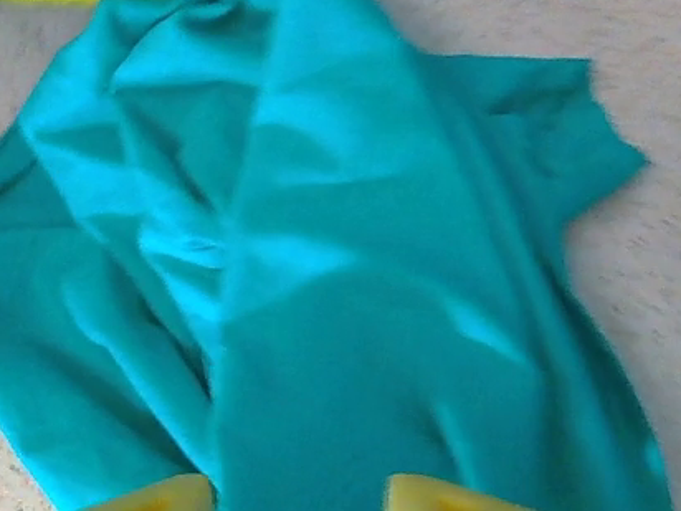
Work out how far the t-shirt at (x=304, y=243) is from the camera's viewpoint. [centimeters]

Roughly 19.1 cm.

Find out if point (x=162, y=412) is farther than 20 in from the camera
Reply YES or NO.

NO

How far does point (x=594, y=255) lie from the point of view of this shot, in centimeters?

27.5 cm, roughly.

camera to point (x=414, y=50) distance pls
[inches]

That's 8.4 in.

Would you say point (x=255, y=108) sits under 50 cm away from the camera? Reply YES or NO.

YES

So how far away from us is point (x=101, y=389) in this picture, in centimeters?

It's about 23.0 cm away.

